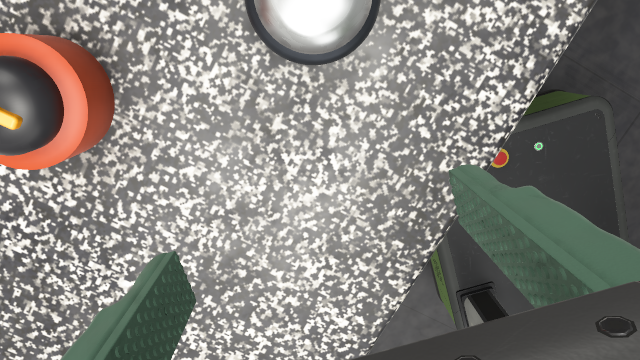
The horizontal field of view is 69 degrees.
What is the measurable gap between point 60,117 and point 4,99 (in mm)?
38

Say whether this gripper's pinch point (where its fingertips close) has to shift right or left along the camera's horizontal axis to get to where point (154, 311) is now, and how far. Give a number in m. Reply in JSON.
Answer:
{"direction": "left", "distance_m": 0.053}

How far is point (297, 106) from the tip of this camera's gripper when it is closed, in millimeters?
245

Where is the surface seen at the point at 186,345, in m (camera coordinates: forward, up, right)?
(0.474, -0.170, -0.137)

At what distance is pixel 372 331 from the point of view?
1.562 feet

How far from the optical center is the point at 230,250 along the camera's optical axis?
44.7 centimetres

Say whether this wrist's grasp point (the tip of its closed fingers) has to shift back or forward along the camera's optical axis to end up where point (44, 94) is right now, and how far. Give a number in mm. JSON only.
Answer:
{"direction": "forward", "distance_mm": 147}

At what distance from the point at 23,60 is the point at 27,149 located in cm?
6.4

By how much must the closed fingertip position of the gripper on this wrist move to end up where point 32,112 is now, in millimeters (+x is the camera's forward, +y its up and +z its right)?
(142, 71, -202)

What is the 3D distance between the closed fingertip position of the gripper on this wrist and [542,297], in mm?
89

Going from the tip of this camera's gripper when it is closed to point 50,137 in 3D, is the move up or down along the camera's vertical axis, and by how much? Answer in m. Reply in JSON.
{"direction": "up", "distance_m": 0.055}

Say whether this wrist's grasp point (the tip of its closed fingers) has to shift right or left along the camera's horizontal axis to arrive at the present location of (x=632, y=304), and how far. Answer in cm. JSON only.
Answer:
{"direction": "right", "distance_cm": 4.5}

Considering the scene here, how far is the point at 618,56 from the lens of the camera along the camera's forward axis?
52.16 inches

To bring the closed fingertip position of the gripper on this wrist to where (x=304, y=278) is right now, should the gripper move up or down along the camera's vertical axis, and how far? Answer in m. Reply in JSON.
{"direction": "down", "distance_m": 0.075}

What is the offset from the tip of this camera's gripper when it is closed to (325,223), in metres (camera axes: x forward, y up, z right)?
(0.259, -0.019, 0.006)

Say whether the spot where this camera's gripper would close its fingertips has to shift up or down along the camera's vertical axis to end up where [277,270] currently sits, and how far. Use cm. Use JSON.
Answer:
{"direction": "down", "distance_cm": 6.6}

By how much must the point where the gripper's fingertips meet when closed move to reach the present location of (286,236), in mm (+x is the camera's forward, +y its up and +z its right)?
(261, -32, -32)

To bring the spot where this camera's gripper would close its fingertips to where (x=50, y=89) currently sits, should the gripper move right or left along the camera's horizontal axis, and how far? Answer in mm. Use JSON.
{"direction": "left", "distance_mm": 196}

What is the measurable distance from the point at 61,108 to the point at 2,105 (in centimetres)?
3.8

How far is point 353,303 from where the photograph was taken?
1.531ft
